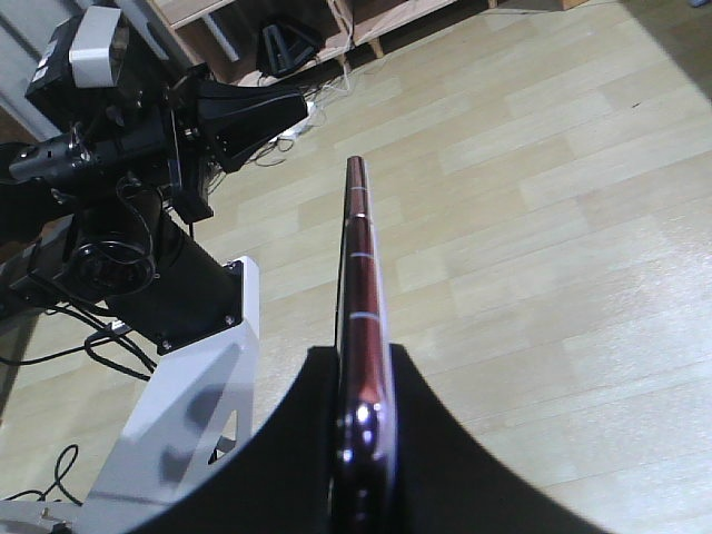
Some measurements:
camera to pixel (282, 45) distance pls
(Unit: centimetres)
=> 215.0
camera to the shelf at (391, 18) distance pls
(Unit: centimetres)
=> 215.0
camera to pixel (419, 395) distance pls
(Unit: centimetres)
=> 9.4
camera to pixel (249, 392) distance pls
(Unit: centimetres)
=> 52.3
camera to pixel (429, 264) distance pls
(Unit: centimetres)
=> 149.6
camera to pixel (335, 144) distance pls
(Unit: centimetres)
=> 200.9
